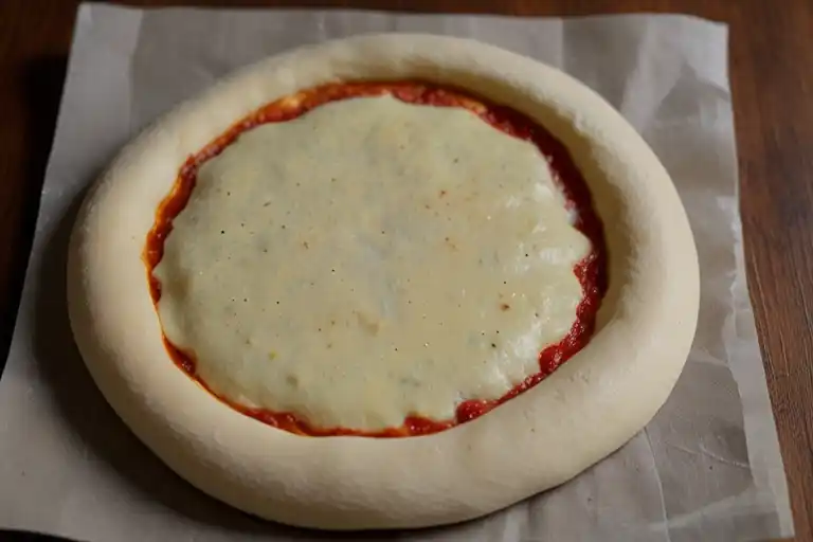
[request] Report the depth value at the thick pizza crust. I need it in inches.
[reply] 25.9 inches
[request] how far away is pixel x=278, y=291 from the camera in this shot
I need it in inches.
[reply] 28.0 inches
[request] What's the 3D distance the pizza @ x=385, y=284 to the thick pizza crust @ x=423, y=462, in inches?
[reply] 3.8 inches
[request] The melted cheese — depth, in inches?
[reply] 28.4 inches
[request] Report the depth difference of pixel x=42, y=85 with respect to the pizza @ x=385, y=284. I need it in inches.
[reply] 5.7 inches
